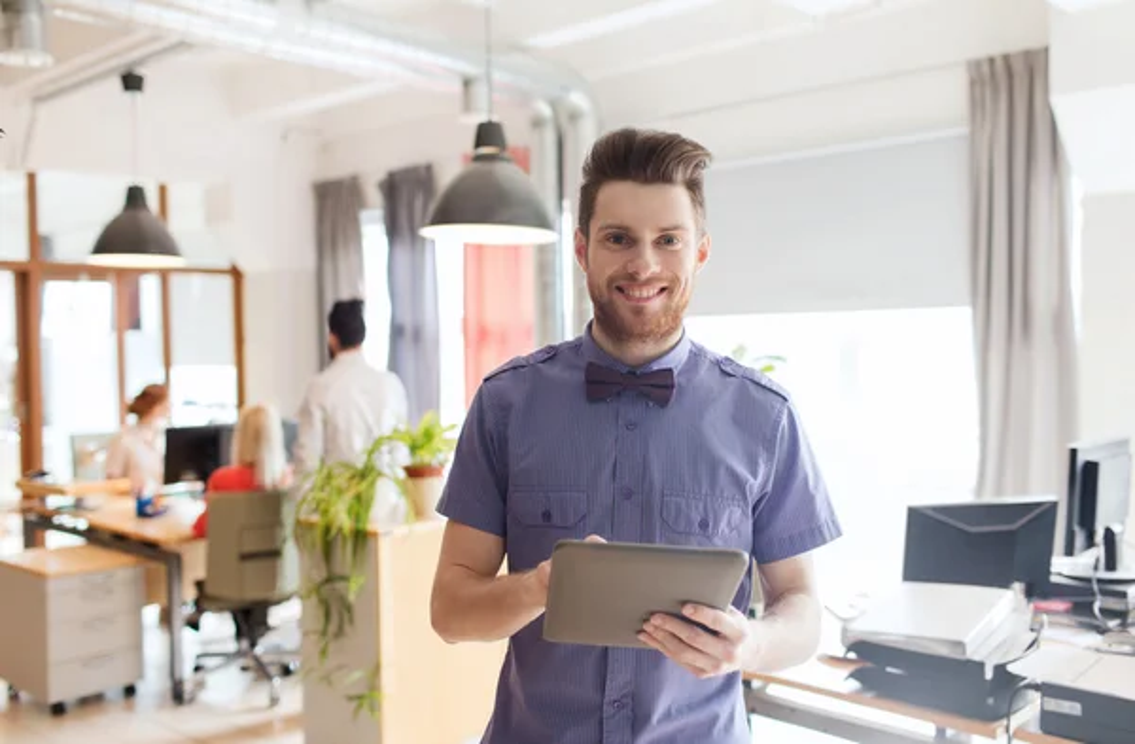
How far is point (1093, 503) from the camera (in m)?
3.12
